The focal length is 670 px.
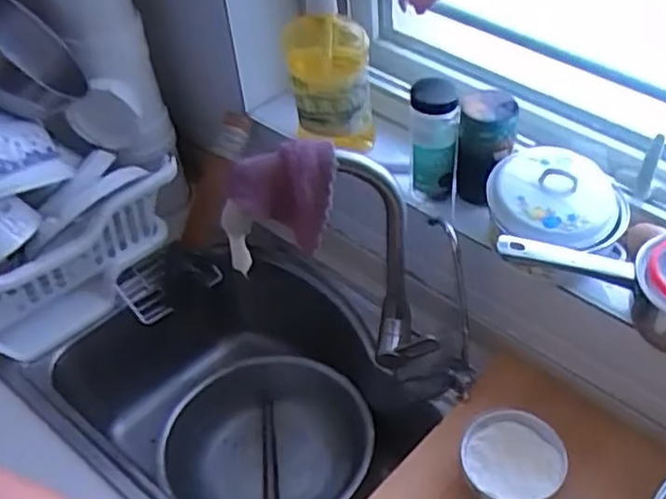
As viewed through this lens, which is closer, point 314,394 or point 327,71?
point 327,71

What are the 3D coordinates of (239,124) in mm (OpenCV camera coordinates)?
(-135, -185, 1086)

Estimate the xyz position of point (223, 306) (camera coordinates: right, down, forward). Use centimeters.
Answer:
(-18.7, 10.5, 120.8)

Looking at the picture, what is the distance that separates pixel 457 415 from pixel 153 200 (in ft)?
1.878

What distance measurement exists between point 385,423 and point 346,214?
32.5cm

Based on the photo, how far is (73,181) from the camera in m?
0.960

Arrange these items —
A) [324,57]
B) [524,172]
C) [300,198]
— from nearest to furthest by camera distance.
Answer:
[300,198] → [524,172] → [324,57]

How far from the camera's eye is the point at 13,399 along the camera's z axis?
946mm

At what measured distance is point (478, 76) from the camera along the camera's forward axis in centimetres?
105.2

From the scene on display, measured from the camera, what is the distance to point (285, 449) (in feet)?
3.414

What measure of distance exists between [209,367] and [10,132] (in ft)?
1.624

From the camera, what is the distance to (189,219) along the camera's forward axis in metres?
1.234

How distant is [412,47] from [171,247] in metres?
0.482

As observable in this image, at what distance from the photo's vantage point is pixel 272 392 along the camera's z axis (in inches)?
43.32

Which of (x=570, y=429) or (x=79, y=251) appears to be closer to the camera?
(x=570, y=429)

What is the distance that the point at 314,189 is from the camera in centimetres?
72.1

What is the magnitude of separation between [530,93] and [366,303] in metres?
0.391

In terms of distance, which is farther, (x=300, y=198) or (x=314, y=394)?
(x=314, y=394)

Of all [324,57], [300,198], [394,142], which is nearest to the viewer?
[300,198]

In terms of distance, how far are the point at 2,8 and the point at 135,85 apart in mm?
195

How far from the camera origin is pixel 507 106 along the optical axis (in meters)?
0.839

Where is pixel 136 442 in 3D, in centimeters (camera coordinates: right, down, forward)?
(-31.9, 32.3, 112.2)

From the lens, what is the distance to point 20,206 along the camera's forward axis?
93.2 cm
